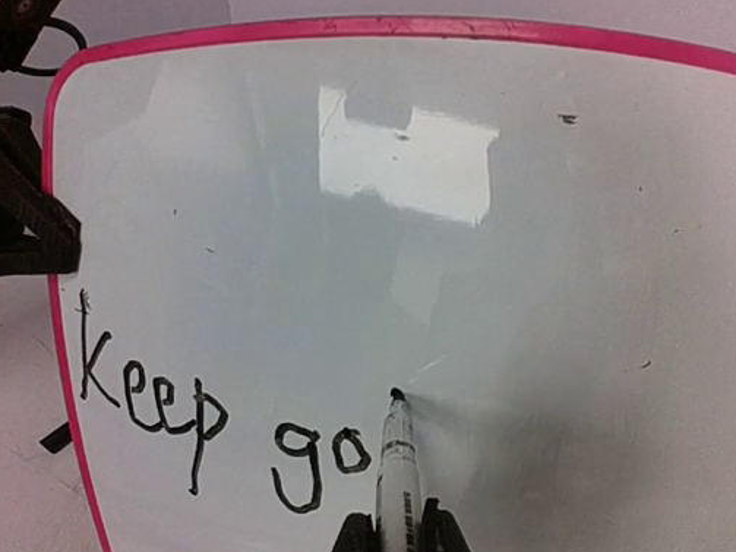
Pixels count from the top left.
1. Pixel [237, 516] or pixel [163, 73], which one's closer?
pixel [163, 73]
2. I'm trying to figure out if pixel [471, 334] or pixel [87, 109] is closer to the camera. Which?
pixel [471, 334]
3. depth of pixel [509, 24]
11.4 centimetres
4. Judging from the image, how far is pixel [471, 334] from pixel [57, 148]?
16.4 centimetres
